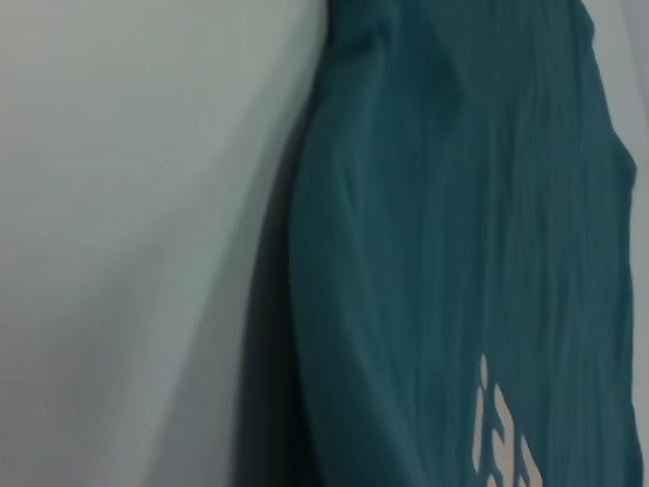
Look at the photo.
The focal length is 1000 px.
1. If you measured from the camera, would point x=261, y=174 or point x=56, y=68 be closer?
point x=56, y=68
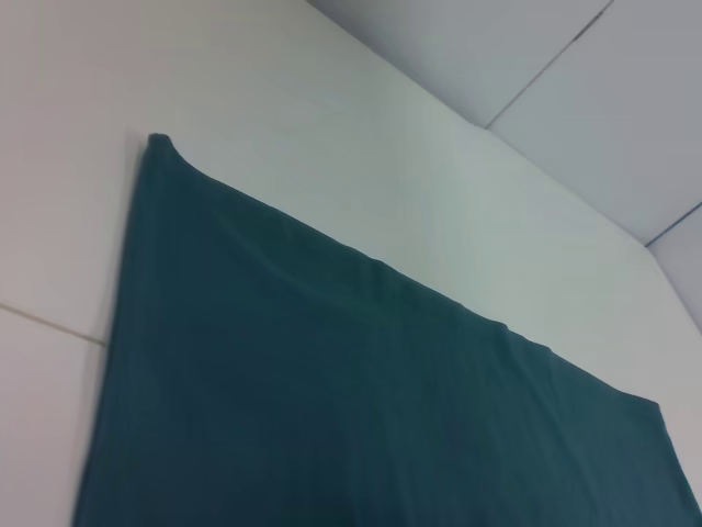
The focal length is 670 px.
2. If you measured from the camera, would point x=431, y=90 or point x=83, y=433 be closer?
point x=83, y=433
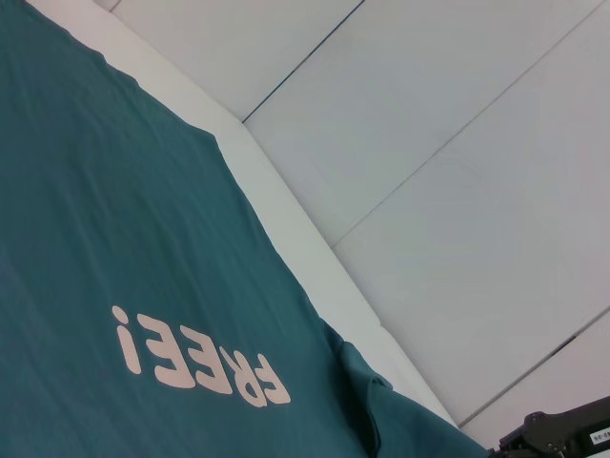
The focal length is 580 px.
3. If you measured from the camera, would point x=187, y=327 or point x=404, y=414 be closer?
point x=187, y=327
